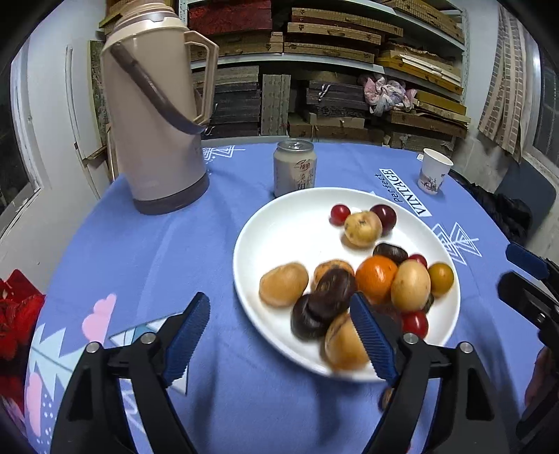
Say whether pixel 286,68 is located less than 450 mm from the camera that shot this.
No
If you stretched a string from pixel 232,133 straight to pixel 316,214, how long would it be?
1130 mm
I need the actual distance from pixel 286,68 to pixel 307,90, not the on-screen one.
192 mm
Which of pixel 408,174 or pixel 307,90 is the shorter distance from the camera?
Pixel 408,174
Which is the more distant of pixel 232,133 and pixel 232,323?
Pixel 232,133
Need depth of pixel 322,400 from the camera.
139 mm
If I'm looking through this camera, how far away is pixel 316,214?
293 mm
